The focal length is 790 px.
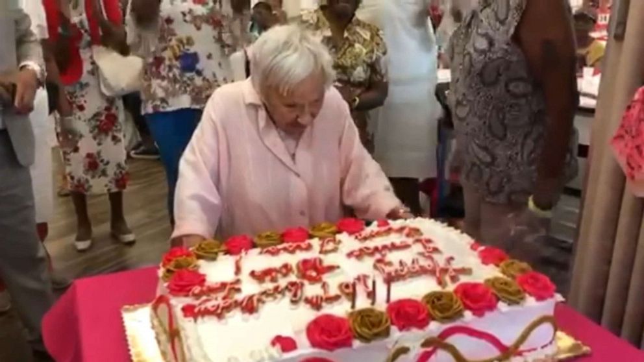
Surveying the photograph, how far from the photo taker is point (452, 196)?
3748 mm

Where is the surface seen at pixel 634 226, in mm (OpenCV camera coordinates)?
(711, 104, 1802)

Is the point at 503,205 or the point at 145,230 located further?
the point at 145,230

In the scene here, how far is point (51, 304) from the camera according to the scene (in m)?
2.69

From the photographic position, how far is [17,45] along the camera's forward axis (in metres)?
2.50

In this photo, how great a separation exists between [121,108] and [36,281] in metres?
1.20

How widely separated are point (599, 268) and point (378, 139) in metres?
1.58

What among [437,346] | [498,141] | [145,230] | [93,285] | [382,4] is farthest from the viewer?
[145,230]

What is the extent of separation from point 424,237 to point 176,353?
0.61 metres

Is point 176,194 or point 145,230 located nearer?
point 176,194

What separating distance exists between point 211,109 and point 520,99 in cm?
80

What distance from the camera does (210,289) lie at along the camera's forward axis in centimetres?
150

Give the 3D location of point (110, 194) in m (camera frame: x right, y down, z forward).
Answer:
(-1.02, 0.06, 3.81)

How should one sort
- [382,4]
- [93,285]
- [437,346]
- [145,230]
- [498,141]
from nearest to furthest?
[437,346] → [93,285] → [498,141] → [382,4] → [145,230]

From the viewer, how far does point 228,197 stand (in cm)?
208

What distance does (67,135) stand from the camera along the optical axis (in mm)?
3559

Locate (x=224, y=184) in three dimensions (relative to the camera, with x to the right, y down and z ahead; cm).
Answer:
(-25, 1, 207)

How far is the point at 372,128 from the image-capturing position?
336 centimetres

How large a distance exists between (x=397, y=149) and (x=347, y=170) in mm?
1284

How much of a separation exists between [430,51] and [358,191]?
1400 mm

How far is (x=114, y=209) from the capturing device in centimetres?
389

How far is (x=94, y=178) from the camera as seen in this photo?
12.0ft

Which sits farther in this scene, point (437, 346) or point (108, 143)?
point (108, 143)
